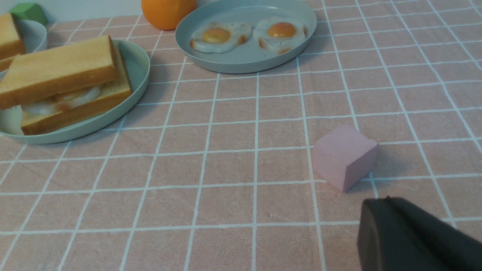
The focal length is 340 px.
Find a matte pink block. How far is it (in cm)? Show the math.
Location: (345, 151)
Edge pixels: (317, 140), (369, 173)
Size in pixels = sqrt((369 - 317)**2 + (173 - 140)**2) = 62 px
True size ~ 5.2 cm
Depth = focal length * true size / size in pixels = 340 * 5.2 / 62 = 28.5 cm
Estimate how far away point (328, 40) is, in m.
0.450
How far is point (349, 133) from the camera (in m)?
0.272
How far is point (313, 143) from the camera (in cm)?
32.0
